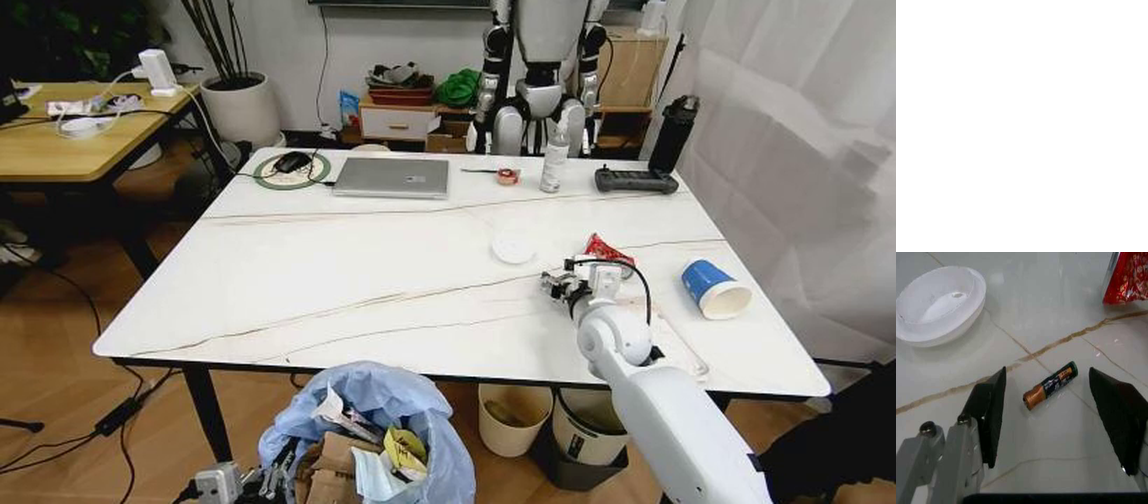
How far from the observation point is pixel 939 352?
144mm

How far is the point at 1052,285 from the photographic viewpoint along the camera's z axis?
176 millimetres

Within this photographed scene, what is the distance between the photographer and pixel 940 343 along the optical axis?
0.142 m

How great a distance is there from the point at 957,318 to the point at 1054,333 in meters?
0.081

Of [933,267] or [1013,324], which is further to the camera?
[933,267]

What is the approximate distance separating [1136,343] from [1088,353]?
3.9 cm

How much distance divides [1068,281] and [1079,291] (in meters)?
0.018

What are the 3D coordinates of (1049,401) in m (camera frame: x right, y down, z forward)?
(0.018, 0.011, 0.109)

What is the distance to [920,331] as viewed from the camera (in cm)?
13.9

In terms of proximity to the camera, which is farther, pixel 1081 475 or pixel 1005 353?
pixel 1005 353

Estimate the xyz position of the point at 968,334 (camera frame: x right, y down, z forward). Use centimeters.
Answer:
(-4.7, -2.9, 15.2)

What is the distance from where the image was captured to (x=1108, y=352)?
0.416ft

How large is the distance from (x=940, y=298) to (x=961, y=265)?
2.16 inches

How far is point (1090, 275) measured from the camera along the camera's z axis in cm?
17.9

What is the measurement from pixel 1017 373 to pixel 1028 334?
32 mm

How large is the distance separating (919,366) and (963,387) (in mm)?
43

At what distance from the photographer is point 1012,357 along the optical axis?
0.135 m

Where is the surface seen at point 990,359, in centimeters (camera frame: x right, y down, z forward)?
(-2.5, -1.1, 13.6)

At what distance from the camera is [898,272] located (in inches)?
8.68

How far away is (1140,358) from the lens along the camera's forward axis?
12.1cm

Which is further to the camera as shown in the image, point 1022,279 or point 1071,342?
point 1022,279

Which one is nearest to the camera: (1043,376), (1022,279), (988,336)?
(1043,376)

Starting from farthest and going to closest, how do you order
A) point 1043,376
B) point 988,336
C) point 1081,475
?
1. point 988,336
2. point 1043,376
3. point 1081,475
